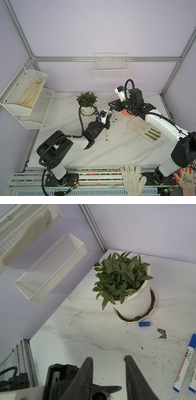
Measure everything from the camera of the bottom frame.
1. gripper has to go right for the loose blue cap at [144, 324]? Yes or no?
Yes.
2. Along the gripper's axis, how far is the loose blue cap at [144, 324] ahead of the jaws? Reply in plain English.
The forward distance from the fingertips along the approach axis to the loose blue cap at [144, 324] is 22.2cm.
